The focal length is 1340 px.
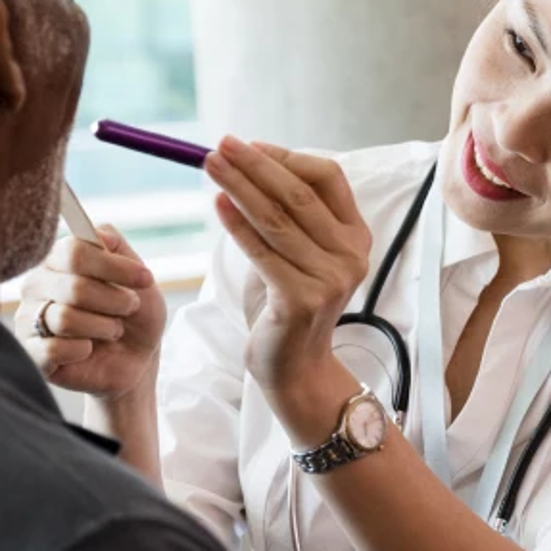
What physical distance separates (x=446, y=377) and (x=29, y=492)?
410 mm

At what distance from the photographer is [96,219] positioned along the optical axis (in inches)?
32.8

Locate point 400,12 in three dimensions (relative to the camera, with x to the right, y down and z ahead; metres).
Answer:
(0.09, -0.18, 0.93)

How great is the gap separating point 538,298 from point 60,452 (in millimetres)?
448

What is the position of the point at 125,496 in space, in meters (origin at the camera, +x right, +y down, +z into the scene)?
(-0.06, 0.09, 0.57)

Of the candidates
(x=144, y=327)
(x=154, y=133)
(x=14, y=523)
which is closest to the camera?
(x=14, y=523)

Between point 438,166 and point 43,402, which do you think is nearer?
point 43,402

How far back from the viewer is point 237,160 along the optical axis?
2.32ft

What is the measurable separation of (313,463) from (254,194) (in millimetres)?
162

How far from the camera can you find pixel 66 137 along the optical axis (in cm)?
65

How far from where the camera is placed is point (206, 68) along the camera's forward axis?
0.91m

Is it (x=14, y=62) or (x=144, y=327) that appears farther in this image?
(x=144, y=327)

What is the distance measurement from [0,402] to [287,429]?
22 cm

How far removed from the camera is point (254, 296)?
94 cm

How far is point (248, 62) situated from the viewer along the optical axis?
3.03 feet

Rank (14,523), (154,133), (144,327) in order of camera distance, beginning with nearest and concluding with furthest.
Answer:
(14,523)
(154,133)
(144,327)

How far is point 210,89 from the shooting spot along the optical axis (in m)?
0.91

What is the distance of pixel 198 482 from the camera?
938 mm

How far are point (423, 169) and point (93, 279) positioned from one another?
0.26m

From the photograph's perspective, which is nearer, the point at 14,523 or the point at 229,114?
the point at 14,523

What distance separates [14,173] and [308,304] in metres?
0.18

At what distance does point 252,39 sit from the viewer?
922mm

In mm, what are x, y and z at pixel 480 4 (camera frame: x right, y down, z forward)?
(140, -185, 906)
